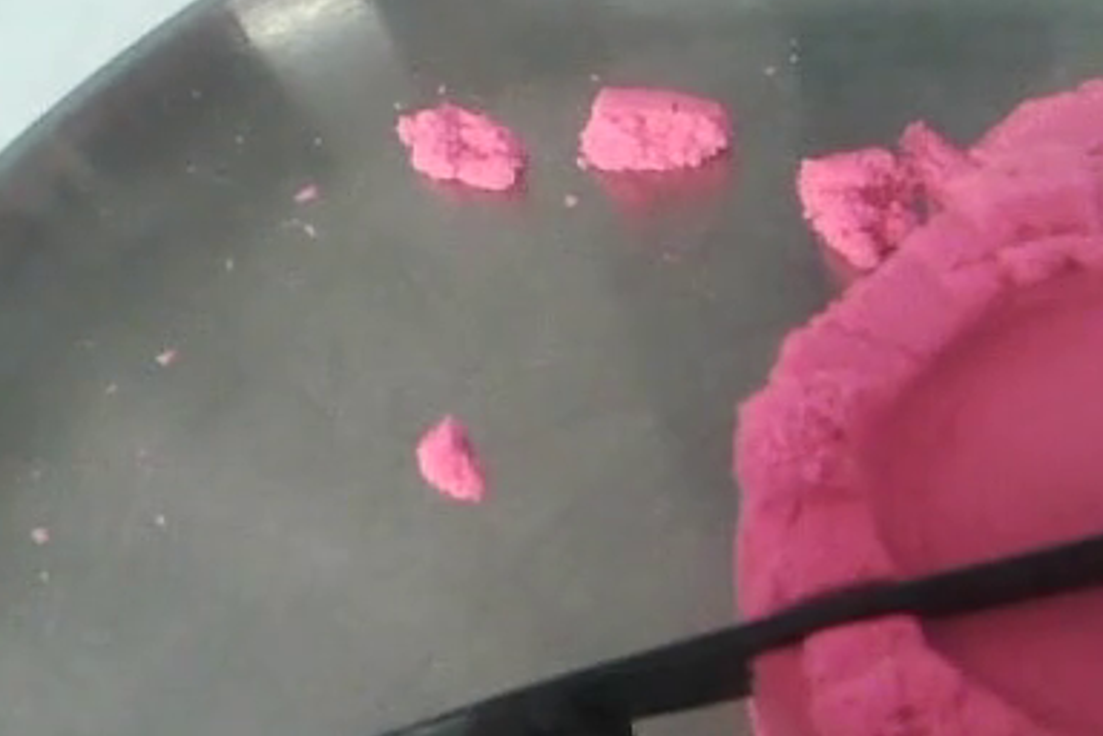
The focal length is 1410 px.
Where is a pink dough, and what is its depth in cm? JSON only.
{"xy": [458, 148], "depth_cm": 16.4}
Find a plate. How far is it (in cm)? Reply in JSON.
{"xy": [150, 352], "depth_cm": 16.0}
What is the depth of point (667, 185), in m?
0.160
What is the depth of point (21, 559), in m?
0.152
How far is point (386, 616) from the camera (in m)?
0.145
